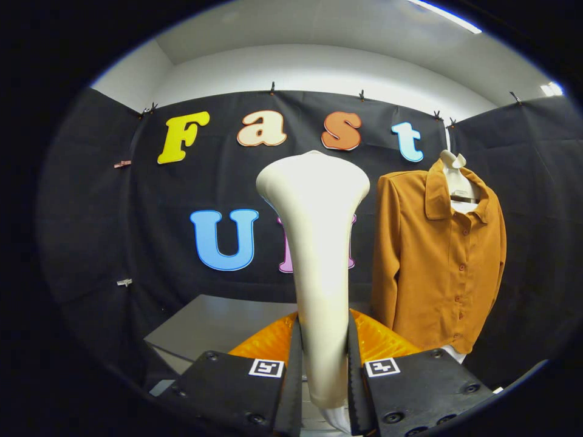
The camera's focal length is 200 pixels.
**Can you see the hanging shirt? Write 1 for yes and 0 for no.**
1

